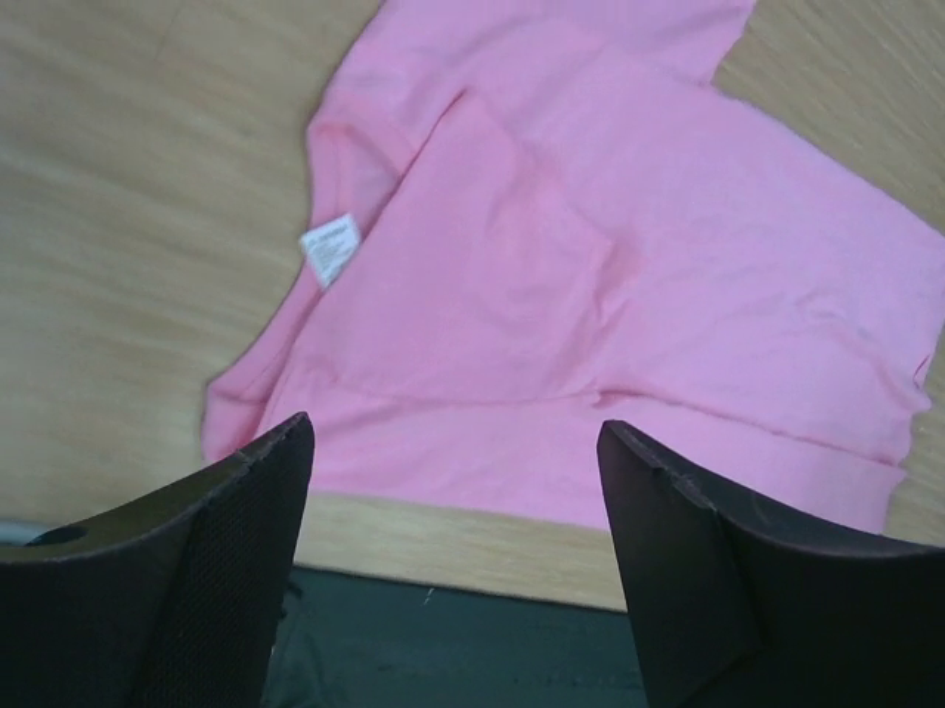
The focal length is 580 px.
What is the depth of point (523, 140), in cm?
36.1
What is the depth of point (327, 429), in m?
0.337
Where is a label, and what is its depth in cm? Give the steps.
Pixel: (330, 244)
Edge pixels: (311, 263), (361, 238)
Apparent span = √((361 − 311)² + (263 − 238)²) = 56 px
True span ≈ 3.1 cm
Distance = focal length × true span ÷ apparent span = 580 × 3.1 ÷ 56 = 32.1 cm
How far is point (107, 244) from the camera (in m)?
0.278
